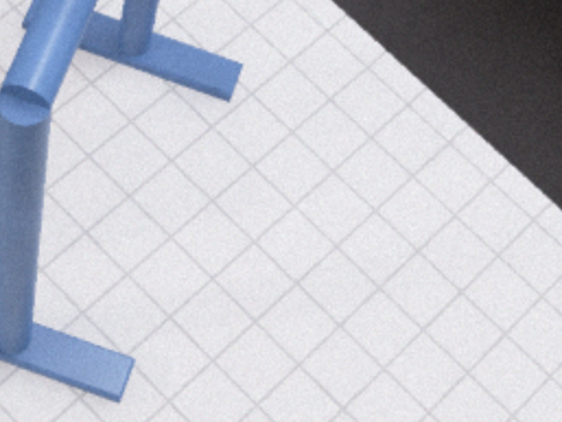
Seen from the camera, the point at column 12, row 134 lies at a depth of 591 mm.
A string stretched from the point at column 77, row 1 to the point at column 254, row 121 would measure 394 mm.
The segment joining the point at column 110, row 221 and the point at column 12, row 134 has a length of 344 mm.
